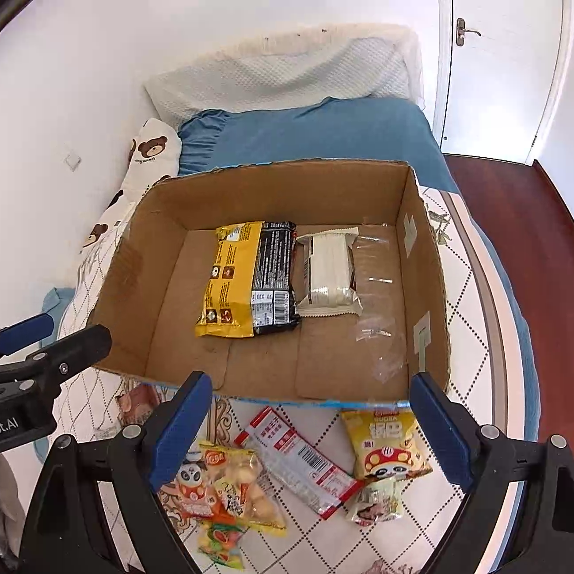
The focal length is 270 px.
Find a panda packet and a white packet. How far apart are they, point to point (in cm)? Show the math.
Panda packet: at (192, 486), depth ≈ 24.5 cm
White packet: at (327, 271), depth ≈ 30.0 cm
Gap across the image ≈ 29.7 cm
Depth gap = 30.0 − 24.5 = 5.5 cm
Total distance = √(gap across the image² + depth gap²) = √(29.7² + 5.5²) = 30.2 cm
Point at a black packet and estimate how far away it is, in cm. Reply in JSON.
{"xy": [274, 278], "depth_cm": 30.5}
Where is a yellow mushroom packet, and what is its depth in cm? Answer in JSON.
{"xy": [389, 446], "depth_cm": 21.9}
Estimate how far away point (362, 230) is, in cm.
35.5
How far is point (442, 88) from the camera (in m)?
1.095
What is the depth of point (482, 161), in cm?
146.2
